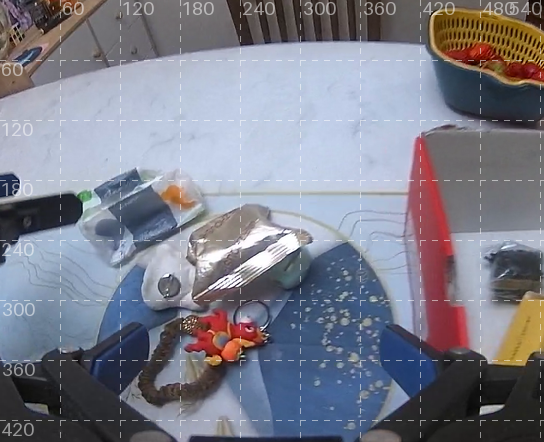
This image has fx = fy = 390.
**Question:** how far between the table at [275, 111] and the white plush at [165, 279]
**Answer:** ~0.253 m

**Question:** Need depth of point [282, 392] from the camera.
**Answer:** ~0.261 m

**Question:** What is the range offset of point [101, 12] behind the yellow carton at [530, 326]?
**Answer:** ~0.718 m

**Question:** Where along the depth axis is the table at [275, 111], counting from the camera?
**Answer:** ~0.458 m

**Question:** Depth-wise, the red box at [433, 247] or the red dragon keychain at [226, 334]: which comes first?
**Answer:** the red box

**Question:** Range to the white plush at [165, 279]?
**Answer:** ~0.302 m

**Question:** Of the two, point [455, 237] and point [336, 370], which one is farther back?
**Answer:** point [455, 237]

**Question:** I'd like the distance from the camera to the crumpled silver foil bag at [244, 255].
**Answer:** ~0.281 m

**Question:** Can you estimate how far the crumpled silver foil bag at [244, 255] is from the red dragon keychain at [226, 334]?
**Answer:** ~0.059 m

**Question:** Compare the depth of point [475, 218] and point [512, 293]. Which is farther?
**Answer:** point [475, 218]

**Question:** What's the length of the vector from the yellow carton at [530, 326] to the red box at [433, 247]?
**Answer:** ~0.101 m

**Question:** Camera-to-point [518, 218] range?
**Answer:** ~0.290 m

